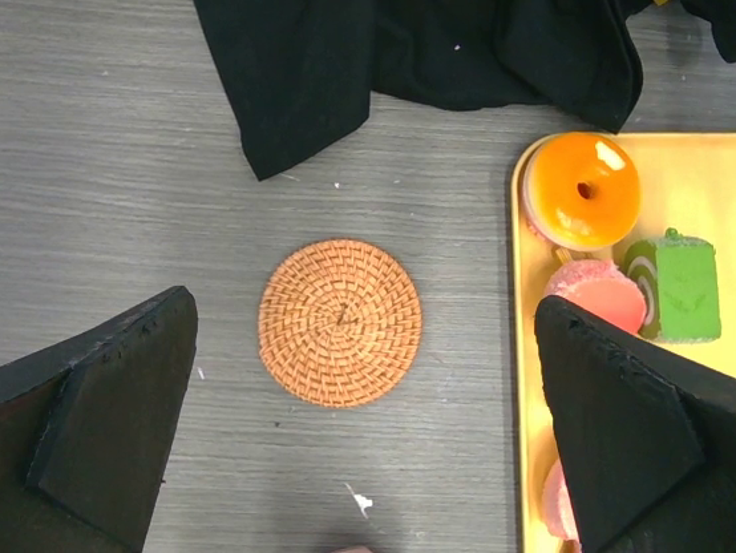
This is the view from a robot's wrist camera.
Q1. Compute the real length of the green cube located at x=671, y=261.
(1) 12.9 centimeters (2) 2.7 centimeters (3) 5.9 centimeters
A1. 3

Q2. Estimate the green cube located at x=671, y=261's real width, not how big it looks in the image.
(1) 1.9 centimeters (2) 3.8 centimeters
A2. 2

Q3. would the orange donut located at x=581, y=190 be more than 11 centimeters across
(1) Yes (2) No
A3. 2

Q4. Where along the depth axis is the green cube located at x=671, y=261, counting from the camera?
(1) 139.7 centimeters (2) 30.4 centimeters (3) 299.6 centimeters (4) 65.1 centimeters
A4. 2

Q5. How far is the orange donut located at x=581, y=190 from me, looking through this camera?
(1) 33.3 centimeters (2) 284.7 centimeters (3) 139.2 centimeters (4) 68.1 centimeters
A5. 1

